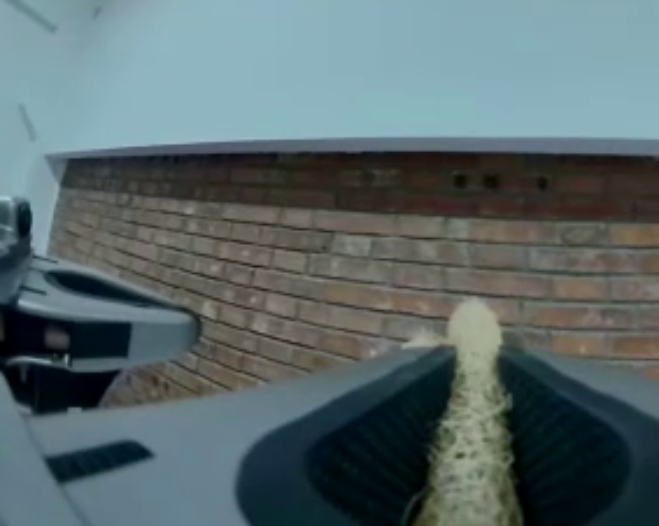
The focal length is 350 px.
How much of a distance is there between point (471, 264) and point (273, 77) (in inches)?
27.99

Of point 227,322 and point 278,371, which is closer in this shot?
point 278,371

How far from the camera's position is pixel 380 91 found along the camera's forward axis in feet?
2.395

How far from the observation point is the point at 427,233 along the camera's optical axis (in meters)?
0.788

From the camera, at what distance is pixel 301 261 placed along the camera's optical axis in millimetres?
967

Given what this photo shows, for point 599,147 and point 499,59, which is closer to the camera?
point 599,147

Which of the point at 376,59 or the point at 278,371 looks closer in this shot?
the point at 376,59

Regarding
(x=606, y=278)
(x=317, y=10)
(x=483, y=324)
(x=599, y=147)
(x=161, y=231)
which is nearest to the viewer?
(x=483, y=324)

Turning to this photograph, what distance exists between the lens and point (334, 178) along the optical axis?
3.081ft

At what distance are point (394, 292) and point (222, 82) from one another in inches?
31.28

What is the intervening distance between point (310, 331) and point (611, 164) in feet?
2.683

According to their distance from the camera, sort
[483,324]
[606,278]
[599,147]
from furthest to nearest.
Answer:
[606,278] > [599,147] > [483,324]

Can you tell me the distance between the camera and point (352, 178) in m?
0.908

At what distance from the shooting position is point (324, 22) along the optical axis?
849 mm

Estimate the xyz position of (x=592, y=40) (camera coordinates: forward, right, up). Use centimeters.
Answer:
(47.4, 50.3, 44.4)

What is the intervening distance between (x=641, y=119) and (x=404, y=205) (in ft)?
1.841

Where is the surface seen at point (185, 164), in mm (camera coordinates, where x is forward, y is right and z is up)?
(1291, -526, 324)

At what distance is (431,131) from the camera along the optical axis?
65.6 centimetres

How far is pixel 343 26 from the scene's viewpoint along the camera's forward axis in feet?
2.667

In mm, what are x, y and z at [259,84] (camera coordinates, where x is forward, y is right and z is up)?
(939, -218, 469)

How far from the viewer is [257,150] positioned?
3.245 feet

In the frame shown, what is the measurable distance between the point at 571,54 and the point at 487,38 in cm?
19.3

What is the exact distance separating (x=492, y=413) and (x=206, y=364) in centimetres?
113.5
